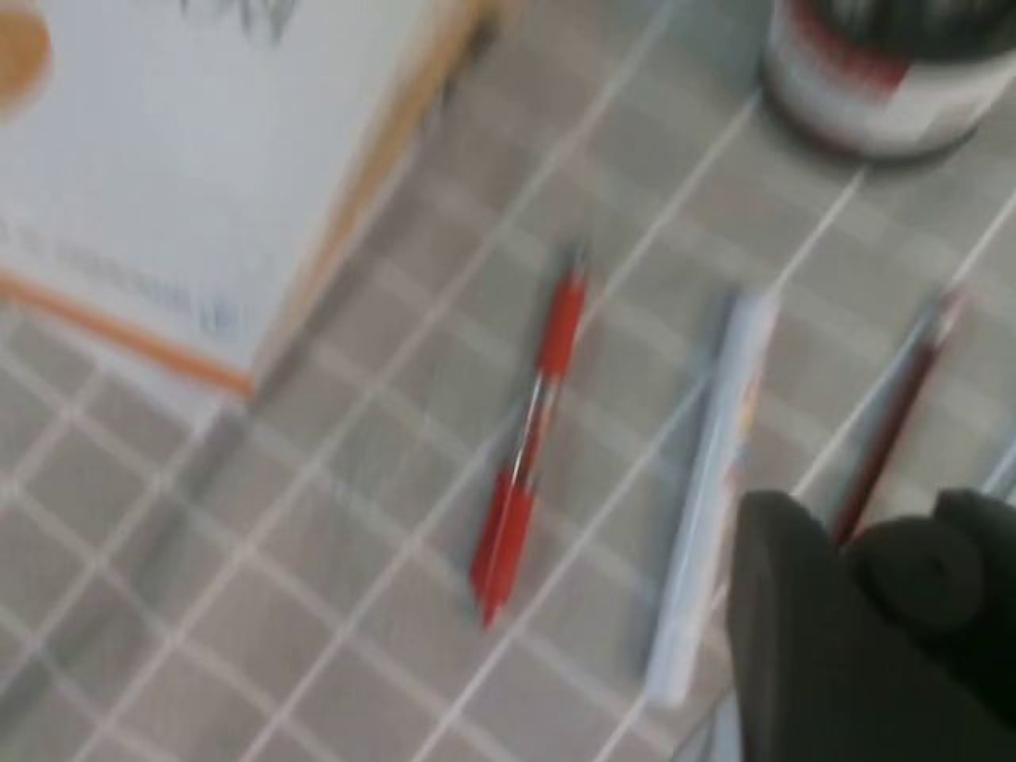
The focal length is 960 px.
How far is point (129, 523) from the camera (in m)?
0.359
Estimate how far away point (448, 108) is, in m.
0.375
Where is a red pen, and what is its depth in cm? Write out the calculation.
Pixel: (496, 562)
Opposite edges: (481, 615), (583, 241)
Span in pixels = sqrt((583 - 481)^2 + (615 - 241)^2) = 388 px
Real span ≈ 14.0 cm
Distance from the camera = focal length * real span / span in pixels = 960 * 14.0 / 388 = 34.6 cm
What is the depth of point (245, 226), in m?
0.333
